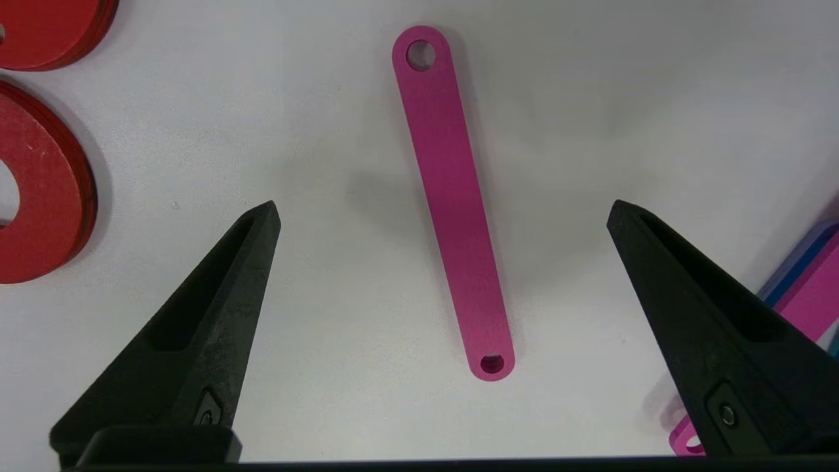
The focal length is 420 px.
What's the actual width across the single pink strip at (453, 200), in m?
0.018
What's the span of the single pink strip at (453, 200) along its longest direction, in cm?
12.6
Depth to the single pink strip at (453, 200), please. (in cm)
14.2
